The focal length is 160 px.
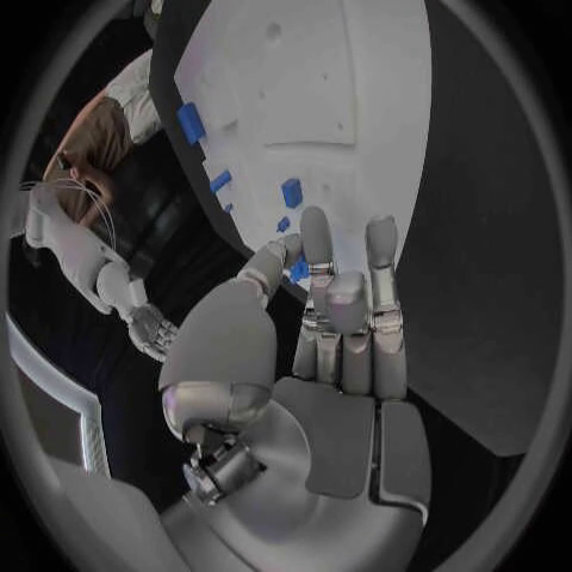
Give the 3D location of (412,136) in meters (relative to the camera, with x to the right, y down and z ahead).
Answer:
(0.077, -0.075, 0.067)

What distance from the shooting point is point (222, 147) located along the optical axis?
21.9 cm

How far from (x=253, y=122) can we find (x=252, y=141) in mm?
23

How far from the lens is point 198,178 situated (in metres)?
0.44

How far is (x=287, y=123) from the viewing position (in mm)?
117

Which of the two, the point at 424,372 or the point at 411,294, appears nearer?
the point at 411,294

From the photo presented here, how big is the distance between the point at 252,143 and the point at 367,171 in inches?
5.67

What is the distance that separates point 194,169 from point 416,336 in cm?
63.1

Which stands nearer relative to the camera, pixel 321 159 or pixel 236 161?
pixel 321 159

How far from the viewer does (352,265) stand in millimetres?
179

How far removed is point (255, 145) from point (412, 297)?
23.1 cm

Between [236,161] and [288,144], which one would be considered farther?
[236,161]

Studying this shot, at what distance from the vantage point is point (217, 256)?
117.4 centimetres

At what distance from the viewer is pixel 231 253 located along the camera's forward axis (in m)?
1.16

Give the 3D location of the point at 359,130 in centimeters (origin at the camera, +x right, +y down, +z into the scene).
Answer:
(5.1, -8.9, 9.0)

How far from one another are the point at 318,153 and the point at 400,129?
0.238ft

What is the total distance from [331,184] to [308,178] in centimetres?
2.6

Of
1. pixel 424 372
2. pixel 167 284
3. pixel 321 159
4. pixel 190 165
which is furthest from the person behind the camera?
pixel 167 284

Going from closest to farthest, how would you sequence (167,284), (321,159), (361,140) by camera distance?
(361,140) < (321,159) < (167,284)

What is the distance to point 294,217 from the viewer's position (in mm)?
205

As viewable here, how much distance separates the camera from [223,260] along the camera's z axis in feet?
3.77

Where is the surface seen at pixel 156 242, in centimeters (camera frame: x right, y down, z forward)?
(-91.2, -24.1, 89.1)

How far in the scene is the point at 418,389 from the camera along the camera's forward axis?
0.752 feet
